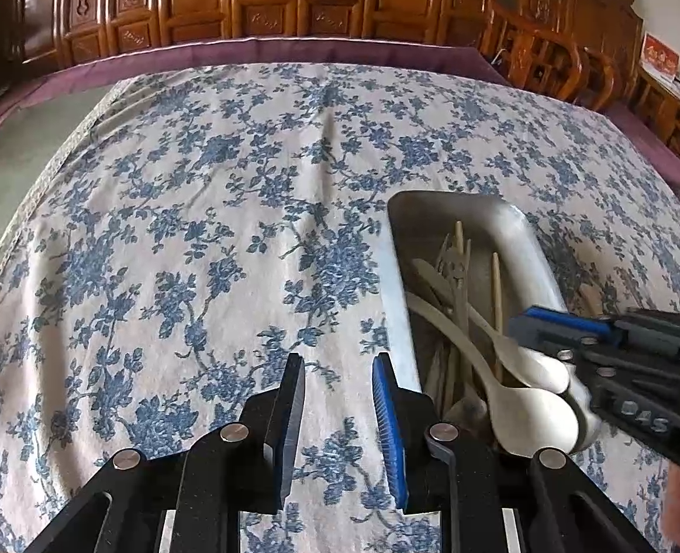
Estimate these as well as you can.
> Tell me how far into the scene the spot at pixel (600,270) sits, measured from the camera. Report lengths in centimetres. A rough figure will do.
The camera is separated from the spot at pixel (600,270) by 32 cm.
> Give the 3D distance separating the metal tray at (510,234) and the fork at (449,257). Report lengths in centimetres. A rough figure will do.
The real-world distance between the metal tray at (510,234) and the fork at (449,257) is approximately 6 cm.
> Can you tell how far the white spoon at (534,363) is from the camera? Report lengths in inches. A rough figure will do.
The distance between the lens and the white spoon at (534,363) is 9 in.
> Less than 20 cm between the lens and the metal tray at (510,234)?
no
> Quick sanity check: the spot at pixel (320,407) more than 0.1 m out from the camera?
yes
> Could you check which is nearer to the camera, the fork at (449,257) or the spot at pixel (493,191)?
In the comparison between the fork at (449,257) and the spot at pixel (493,191), the closer to the camera is the fork at (449,257).
